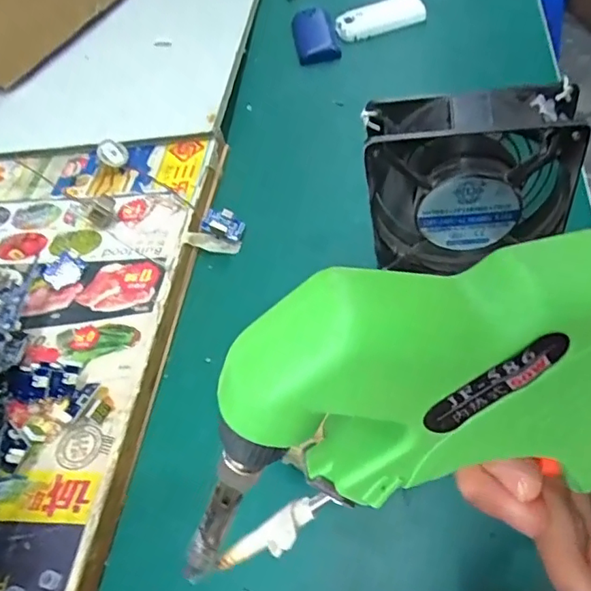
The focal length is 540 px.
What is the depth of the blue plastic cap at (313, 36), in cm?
58.3
